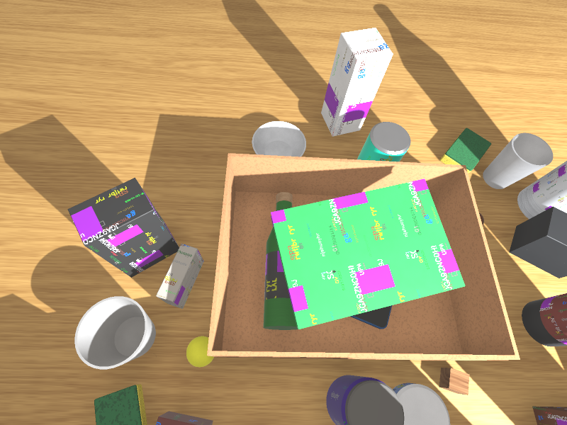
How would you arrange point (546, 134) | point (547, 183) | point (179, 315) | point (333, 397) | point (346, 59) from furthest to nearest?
point (546, 134) → point (547, 183) → point (346, 59) → point (179, 315) → point (333, 397)

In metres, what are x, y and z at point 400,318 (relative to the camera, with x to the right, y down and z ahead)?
(0.198, 0.179, 0.538)

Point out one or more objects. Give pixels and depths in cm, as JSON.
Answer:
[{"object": "box", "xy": [354, 79], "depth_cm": 56.2}, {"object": "sponge", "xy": [466, 150], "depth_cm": 67.2}]

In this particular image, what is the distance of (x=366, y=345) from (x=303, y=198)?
0.924 feet

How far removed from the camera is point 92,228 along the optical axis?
401 millimetres

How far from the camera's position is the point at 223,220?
0.465 metres

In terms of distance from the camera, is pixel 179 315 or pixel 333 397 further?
pixel 179 315

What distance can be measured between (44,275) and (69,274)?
39 millimetres

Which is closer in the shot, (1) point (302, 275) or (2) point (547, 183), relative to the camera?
(1) point (302, 275)

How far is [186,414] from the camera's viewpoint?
46.1 cm

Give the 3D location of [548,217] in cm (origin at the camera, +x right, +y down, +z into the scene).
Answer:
(45.8, 0.9, 55.0)

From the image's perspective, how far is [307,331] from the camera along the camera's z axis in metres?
0.519

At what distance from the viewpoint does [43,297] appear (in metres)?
0.515

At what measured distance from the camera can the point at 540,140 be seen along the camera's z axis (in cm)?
60.3

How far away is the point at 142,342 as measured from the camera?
1.372 feet

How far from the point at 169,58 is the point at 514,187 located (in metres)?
0.833

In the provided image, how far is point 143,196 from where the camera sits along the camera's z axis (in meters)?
0.425

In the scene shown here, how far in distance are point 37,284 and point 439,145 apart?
0.821m
